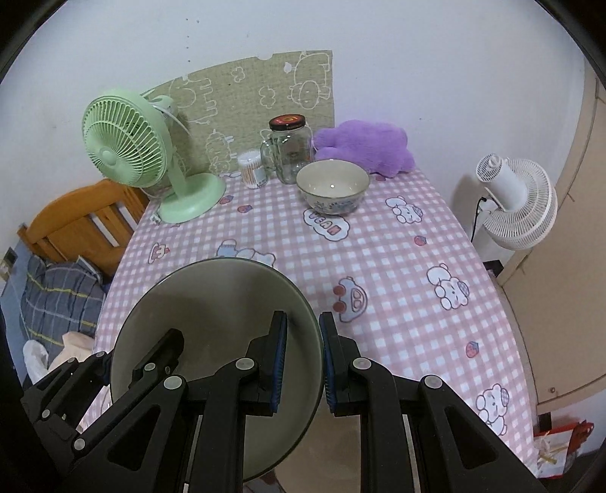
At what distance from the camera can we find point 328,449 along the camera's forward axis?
0.635ft

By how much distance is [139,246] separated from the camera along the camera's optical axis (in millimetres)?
419

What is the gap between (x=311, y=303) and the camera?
31.1 cm

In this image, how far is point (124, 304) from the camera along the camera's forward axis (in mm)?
331

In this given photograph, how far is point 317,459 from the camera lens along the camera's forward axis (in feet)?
0.613

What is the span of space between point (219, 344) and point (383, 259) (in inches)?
10.80

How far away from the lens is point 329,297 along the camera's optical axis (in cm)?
31.4

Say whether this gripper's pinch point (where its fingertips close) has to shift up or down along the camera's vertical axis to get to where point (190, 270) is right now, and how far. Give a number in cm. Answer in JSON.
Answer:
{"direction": "up", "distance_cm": 3.0}

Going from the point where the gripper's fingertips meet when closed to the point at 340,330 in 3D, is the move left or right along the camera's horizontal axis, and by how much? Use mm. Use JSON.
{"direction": "right", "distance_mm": 49}

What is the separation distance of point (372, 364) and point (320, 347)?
0.97 inches

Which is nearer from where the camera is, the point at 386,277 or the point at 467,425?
the point at 467,425

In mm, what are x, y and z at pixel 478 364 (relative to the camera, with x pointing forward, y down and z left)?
(222, 140, -237)

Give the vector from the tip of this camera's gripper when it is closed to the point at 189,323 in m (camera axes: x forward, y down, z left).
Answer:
(0.016, 0.008, 0.078)

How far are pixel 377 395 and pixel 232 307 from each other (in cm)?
11.1

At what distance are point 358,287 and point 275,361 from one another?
0.256 meters

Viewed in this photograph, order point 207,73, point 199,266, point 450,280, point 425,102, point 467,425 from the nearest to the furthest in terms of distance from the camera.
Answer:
point 467,425
point 199,266
point 450,280
point 207,73
point 425,102

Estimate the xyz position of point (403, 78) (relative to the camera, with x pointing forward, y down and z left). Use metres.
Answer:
(0.376, -0.417, -0.236)

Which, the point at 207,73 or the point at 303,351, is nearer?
the point at 303,351

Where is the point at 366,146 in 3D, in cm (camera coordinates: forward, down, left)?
(43.5, -23.8, -13.7)

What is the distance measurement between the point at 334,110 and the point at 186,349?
53.4 centimetres

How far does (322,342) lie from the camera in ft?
0.310

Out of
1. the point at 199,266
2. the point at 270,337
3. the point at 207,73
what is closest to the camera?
the point at 270,337

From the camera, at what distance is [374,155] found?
44.2 cm

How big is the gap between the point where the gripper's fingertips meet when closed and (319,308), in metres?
0.181

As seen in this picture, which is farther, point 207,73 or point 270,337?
point 207,73

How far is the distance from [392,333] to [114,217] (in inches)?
32.55

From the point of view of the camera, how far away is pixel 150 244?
1.375 feet
